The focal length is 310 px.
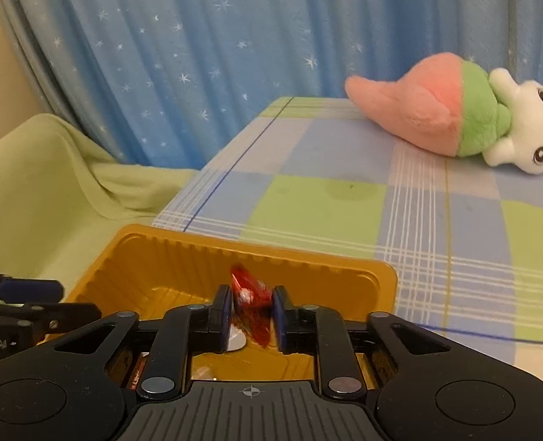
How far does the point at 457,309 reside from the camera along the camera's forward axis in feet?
0.79

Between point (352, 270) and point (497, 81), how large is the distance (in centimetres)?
31.9

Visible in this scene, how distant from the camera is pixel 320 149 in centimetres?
46.4

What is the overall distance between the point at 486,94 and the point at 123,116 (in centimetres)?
106.9

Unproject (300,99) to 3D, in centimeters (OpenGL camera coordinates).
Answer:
(6.3, 24.9, -62.3)

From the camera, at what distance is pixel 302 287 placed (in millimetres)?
249

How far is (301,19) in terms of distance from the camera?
54.0 cm

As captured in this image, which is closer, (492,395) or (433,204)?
(492,395)

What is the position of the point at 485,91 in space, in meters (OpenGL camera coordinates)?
(0.265, 0.155, -0.303)

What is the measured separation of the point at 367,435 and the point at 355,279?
0.19m

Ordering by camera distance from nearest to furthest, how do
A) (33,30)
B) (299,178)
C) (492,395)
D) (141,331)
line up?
(492,395)
(141,331)
(299,178)
(33,30)

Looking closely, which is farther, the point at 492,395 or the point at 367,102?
the point at 367,102

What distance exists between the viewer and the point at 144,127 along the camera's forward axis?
3.227ft

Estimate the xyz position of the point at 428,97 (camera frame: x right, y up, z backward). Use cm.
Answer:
(18.4, 14.1, -32.0)

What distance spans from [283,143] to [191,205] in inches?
6.98

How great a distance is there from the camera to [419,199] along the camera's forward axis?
0.34 meters

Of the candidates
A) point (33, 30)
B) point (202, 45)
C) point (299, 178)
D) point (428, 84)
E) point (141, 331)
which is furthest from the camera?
point (33, 30)

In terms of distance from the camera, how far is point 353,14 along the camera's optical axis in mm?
502

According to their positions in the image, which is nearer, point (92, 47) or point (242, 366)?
point (242, 366)

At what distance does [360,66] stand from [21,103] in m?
1.28

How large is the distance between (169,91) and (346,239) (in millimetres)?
814

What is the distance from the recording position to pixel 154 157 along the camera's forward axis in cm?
106.5

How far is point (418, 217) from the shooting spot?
0.33 m
